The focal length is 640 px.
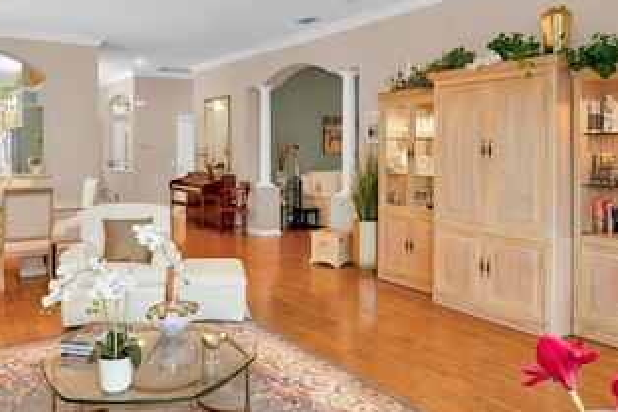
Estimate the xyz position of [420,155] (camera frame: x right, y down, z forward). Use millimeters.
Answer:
(1071, -479, 6452)

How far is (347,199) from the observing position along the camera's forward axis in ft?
26.8

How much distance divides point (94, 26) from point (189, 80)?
478cm

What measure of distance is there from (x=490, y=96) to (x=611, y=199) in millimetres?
1199

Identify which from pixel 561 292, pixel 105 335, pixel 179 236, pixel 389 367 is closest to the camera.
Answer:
pixel 105 335

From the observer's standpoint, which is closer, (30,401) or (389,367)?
(30,401)

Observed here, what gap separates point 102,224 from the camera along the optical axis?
5.23m

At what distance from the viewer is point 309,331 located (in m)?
4.93

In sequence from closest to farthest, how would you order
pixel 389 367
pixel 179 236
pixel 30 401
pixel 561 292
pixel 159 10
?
pixel 30 401
pixel 389 367
pixel 561 292
pixel 159 10
pixel 179 236

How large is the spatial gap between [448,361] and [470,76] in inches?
96.3

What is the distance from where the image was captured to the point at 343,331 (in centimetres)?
494

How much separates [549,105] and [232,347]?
3.07 meters

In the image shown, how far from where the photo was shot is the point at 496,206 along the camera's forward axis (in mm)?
5289

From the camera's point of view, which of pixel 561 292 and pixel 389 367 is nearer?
pixel 389 367

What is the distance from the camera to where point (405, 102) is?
659 cm

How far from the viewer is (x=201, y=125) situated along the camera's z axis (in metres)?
11.6

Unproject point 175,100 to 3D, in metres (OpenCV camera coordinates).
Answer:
(-2.63, -2.04, 12.46)

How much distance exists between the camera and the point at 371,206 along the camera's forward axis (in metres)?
7.25

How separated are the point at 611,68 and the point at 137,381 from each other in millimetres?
3701

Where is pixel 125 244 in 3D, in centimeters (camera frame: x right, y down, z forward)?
(-151, 32, 514)

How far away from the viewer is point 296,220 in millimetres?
11367

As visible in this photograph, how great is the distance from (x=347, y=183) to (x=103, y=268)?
546 centimetres

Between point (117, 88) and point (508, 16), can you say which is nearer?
point (508, 16)
